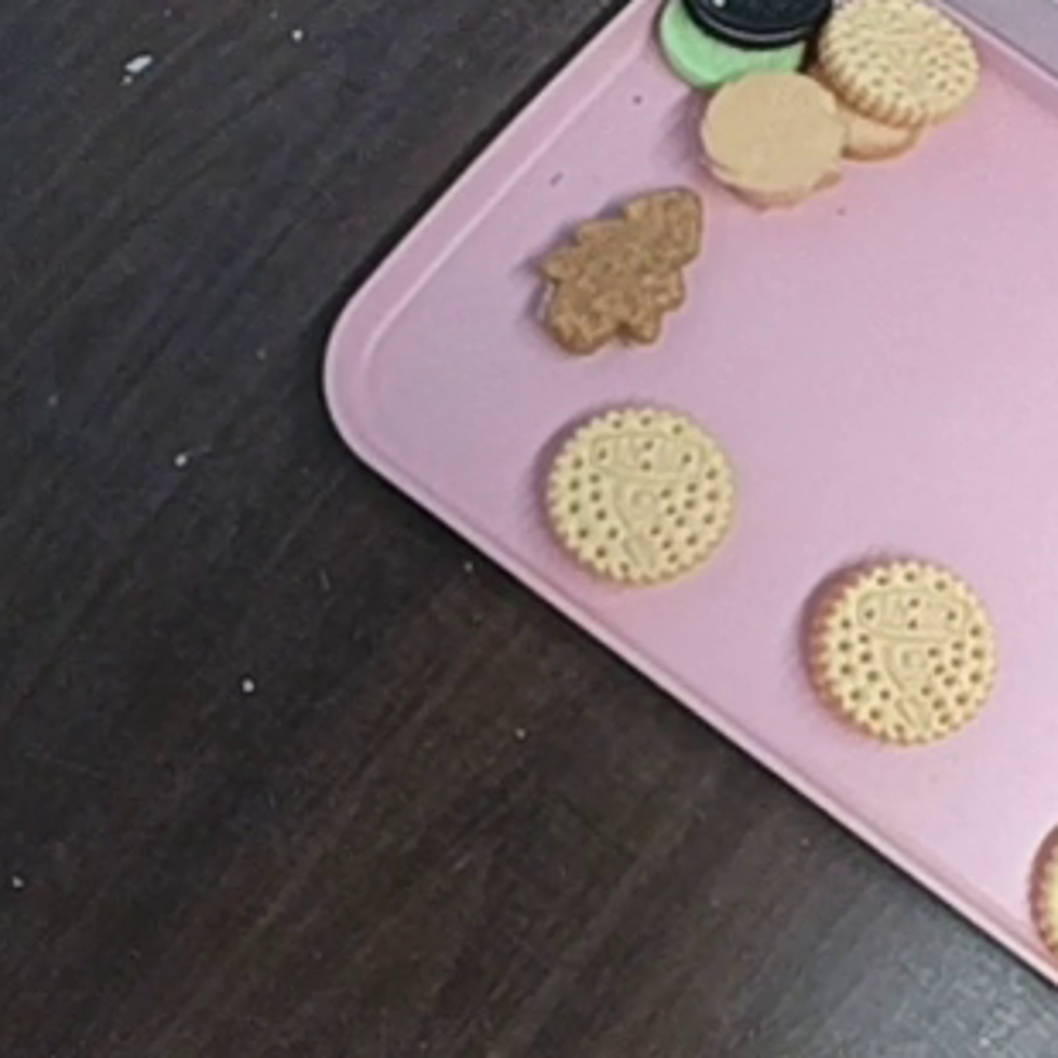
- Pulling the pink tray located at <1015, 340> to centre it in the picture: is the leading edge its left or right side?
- Left.
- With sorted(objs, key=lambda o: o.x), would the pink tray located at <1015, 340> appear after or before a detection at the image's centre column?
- After.
